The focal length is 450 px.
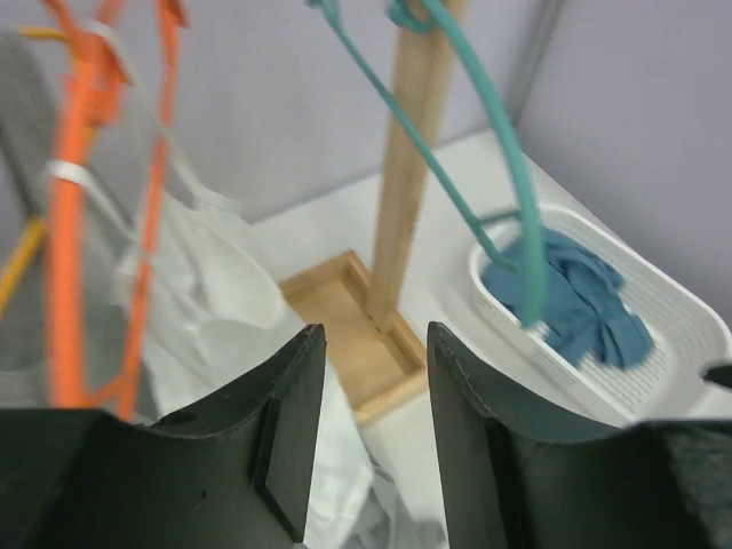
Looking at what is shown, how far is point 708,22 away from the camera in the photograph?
609 mm

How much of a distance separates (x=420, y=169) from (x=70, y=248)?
28.7 centimetres

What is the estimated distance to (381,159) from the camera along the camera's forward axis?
2.846ft

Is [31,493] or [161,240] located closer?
[31,493]

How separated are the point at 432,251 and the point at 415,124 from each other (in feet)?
1.451

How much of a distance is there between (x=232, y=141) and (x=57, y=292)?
0.544 m

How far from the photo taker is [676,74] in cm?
66.9

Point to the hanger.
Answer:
(68, 287)

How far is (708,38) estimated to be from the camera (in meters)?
0.616

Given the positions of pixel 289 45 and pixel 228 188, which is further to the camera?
pixel 228 188

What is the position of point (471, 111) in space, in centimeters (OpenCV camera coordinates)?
(20.6, -33.7, 91.6)

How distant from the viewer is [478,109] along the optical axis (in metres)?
0.920

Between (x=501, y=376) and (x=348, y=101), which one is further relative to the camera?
(x=348, y=101)

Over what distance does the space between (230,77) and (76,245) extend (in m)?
0.490

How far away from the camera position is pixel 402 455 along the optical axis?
586 millimetres

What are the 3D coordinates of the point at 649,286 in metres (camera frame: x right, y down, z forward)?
(0.429, 0.017, 0.685)

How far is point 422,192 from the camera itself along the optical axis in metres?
0.413

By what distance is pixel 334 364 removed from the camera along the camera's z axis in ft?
2.120
